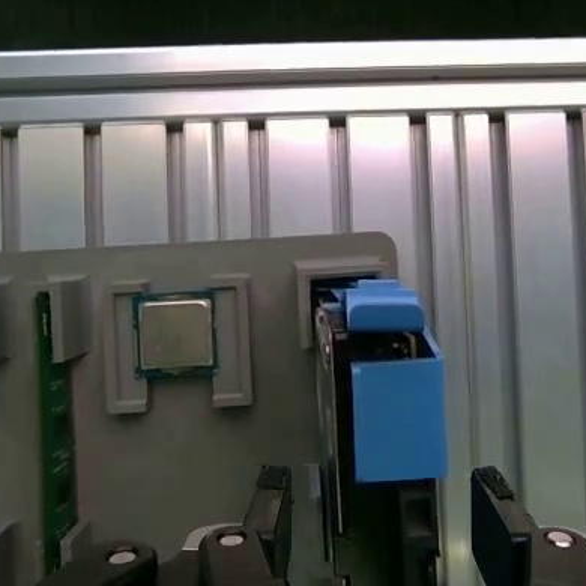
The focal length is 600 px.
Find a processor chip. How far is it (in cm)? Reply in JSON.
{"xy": [173, 323], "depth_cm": 26.2}
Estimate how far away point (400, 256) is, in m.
0.289
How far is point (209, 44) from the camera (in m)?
1.081
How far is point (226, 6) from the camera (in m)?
1.087
